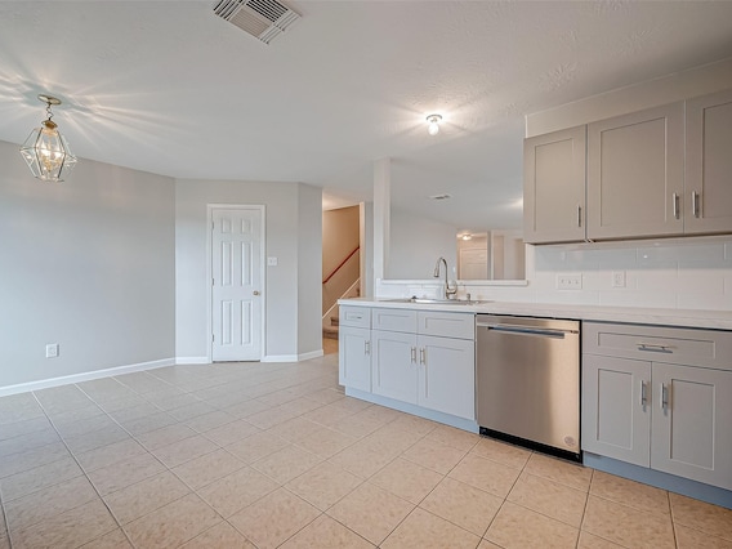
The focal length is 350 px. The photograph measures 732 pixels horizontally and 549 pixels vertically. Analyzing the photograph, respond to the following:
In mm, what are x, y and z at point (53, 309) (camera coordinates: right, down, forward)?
(-3296, 372, 3617)

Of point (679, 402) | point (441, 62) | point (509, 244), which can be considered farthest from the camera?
point (509, 244)

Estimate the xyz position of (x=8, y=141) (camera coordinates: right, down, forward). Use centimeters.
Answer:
(-349, -130, 334)

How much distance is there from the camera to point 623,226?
2.17 meters

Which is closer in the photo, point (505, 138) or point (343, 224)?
point (505, 138)

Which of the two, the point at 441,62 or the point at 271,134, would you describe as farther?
the point at 271,134

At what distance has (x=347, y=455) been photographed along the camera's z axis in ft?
7.28

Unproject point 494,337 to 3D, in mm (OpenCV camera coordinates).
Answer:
(877, 427, 2374)

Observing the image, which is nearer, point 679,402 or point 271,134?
point 679,402

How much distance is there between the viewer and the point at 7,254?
3.34 meters

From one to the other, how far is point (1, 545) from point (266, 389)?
2113 mm

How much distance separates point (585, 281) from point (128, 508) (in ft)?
10.2

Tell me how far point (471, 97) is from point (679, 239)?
5.33ft

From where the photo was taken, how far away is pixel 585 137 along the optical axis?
2296mm

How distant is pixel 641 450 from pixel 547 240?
1341mm

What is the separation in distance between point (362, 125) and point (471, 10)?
54.7 inches

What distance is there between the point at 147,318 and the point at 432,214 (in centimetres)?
549

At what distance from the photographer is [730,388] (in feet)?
5.41

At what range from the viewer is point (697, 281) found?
2.15 metres

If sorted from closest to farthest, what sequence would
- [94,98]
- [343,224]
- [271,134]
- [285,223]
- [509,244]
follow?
1. [94,98]
2. [271,134]
3. [285,223]
4. [343,224]
5. [509,244]

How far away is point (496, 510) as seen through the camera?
5.54 ft

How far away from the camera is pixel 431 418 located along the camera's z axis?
278 cm

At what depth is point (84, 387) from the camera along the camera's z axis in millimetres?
3618
